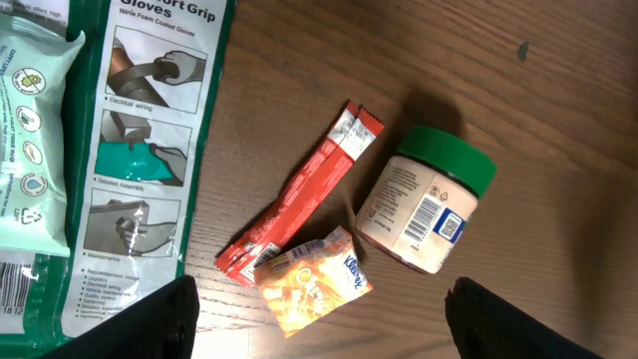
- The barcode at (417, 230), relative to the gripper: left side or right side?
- right
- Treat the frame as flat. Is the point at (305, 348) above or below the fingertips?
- below
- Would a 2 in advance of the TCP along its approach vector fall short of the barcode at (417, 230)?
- yep
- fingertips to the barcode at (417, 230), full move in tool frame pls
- 2.3 in to the right / 1.7 in down / 3.7 in forward
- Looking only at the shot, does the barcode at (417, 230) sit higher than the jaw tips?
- yep
